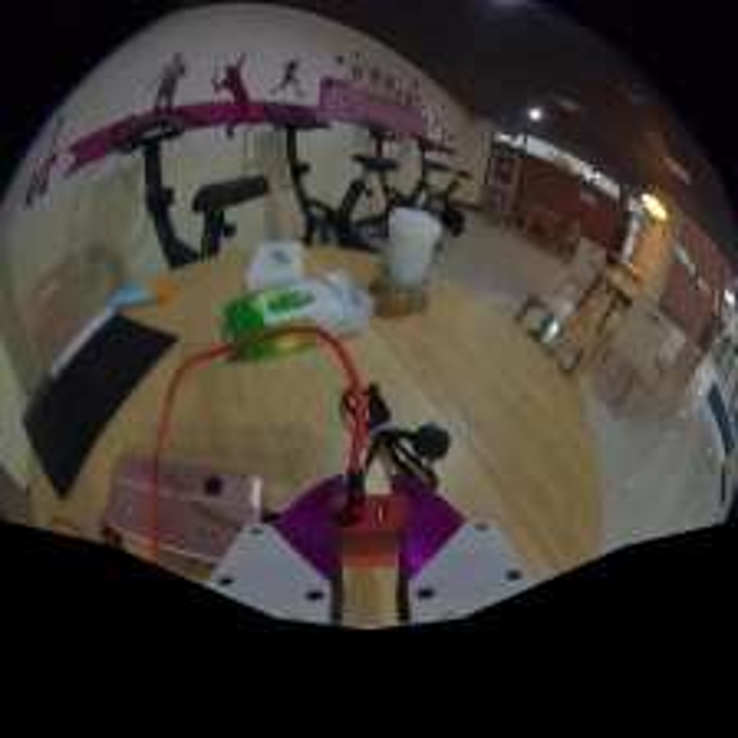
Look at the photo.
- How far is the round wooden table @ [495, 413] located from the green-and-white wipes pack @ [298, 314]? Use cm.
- Approximately 28.5 centimeters.
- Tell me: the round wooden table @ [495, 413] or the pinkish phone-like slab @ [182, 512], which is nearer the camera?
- The pinkish phone-like slab sits closer.
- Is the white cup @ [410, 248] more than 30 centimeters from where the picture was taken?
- Yes.
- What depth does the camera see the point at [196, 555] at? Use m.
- The depth is 0.151 meters.
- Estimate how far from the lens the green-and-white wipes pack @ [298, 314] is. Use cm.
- The camera is 36.6 centimeters from the green-and-white wipes pack @ [298, 314].
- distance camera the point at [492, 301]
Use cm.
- Somewhere near 235.5 centimeters.
